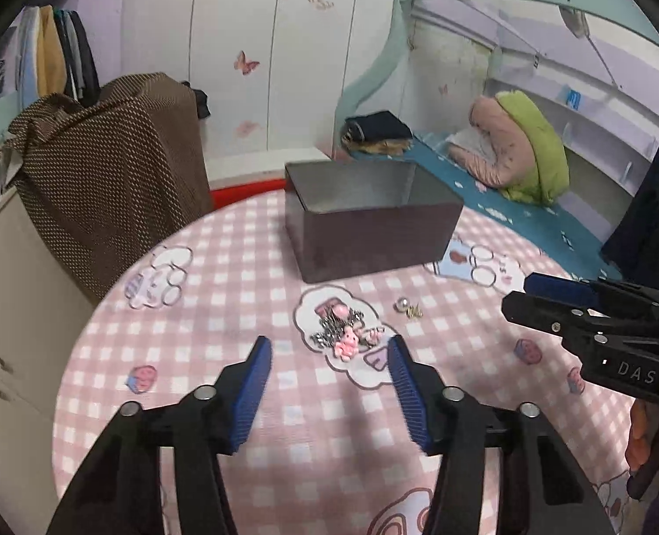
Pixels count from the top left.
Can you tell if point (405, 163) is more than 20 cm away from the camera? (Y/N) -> Y.
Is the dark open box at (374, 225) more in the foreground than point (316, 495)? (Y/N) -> N.
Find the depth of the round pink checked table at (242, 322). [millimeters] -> 191 mm or so.
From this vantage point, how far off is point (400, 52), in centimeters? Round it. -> Somewhere near 116 cm.
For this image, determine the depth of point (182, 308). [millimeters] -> Approximately 193 mm.
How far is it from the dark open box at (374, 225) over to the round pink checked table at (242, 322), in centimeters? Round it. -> approx 12 cm
